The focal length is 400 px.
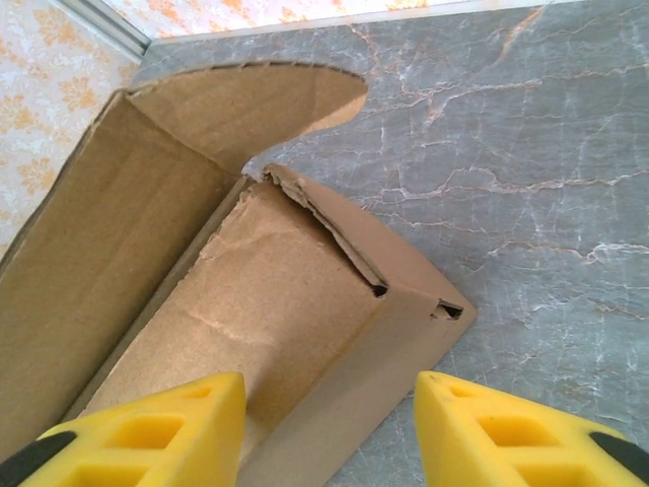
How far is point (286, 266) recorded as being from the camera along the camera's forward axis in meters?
0.109

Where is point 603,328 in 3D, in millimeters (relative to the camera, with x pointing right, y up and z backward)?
(133, -43, -190)

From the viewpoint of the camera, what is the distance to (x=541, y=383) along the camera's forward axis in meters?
0.198

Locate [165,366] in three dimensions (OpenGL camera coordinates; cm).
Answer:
(-4.8, -3.8, -11.7)

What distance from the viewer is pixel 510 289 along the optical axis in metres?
0.218

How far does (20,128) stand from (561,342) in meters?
0.715

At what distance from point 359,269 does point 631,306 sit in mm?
160

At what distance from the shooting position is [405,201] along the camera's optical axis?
27.2 cm

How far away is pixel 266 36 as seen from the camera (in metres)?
0.429

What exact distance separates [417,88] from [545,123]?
0.097 m

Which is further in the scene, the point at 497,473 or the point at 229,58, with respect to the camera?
the point at 229,58

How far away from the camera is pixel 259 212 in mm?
115

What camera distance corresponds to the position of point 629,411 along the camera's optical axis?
0.176m

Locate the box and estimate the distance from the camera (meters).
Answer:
[274,294], 0.108 meters

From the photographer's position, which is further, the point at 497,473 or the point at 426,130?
the point at 426,130

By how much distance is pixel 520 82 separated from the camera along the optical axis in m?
0.251

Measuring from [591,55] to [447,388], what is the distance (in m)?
0.244

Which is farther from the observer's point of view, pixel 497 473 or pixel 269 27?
pixel 269 27
